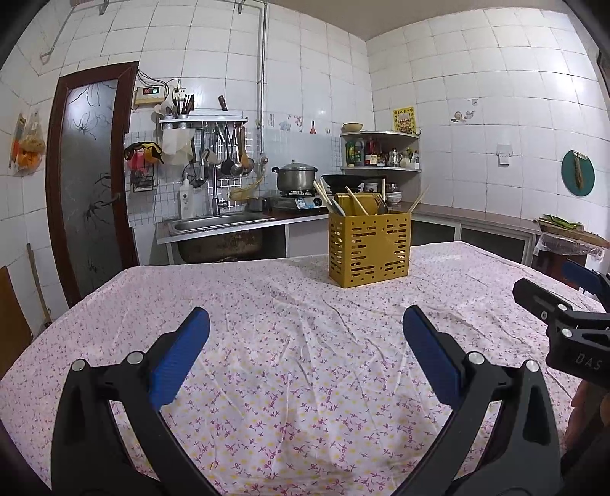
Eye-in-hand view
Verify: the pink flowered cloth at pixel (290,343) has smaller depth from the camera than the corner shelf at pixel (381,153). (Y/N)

Y

